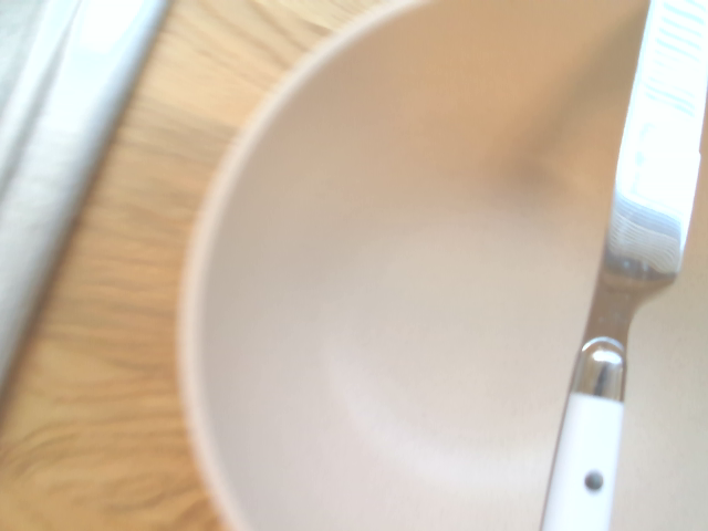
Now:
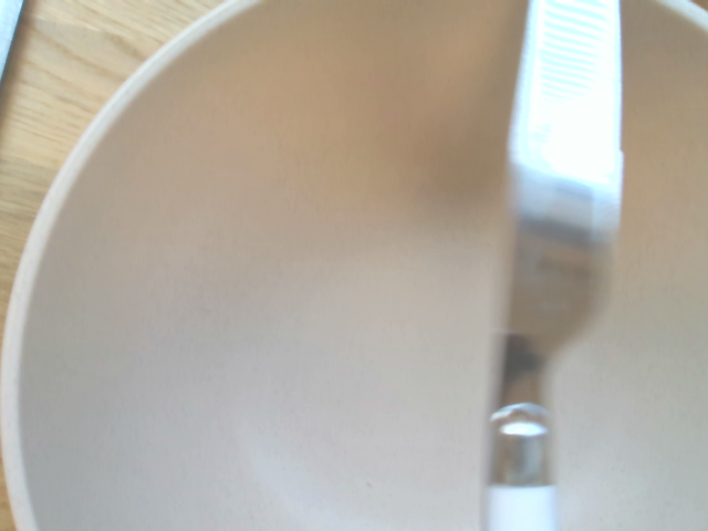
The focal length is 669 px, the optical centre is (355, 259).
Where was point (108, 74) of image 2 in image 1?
[238, 33]
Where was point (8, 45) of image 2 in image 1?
out of view
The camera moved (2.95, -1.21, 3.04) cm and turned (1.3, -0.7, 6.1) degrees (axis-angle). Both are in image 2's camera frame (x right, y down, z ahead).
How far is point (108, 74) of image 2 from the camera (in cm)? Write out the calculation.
Same point in image 1: (238, 33)
Lens distortion: small
With the camera's turn undone = (238, 33) rotated by (-1.3, 0.7, -6.1) degrees = (225, 63)
Disparity in x = 225 − 108 = 117 px
Pixels from centre = 225 − 355 = -130 px
Depth = (focal length × move right − pixels from centre × move ahead) ÷ disparity = (669 × 2.95 − (-130) × 3.04) ÷ 117 = (1973.55 − (-395.2)) ÷ 117 = 2368.75 ÷ 117 = 20.2 cm
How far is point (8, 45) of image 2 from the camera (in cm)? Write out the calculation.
Same point in image 1: out of view, so can't triangulate
Estimated depth ≈ 20.4 cm
